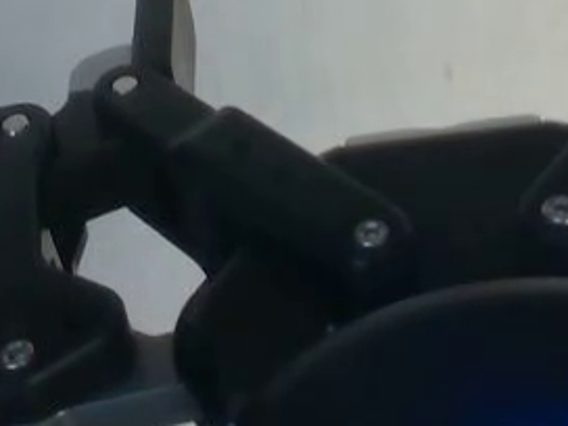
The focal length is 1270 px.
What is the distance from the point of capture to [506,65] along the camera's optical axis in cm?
41.5

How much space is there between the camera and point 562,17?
1.334 feet

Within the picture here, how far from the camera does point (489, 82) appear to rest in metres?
0.42

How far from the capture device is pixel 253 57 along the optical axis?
1.322 ft

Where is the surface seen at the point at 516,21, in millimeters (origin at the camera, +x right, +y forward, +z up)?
(75, 406, 61)

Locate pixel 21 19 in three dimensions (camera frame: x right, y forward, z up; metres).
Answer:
(-0.081, 0.386, 0.059)

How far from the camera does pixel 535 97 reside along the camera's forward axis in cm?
42.4

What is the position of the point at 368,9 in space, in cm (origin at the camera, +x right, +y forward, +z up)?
(2.7, 39.7, 6.4)

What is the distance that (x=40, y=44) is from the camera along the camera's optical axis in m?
0.39

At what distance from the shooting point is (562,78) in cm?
42.1

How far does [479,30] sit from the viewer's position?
40.6 cm

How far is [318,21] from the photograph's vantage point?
39.8 centimetres

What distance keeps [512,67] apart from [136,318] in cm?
16.0
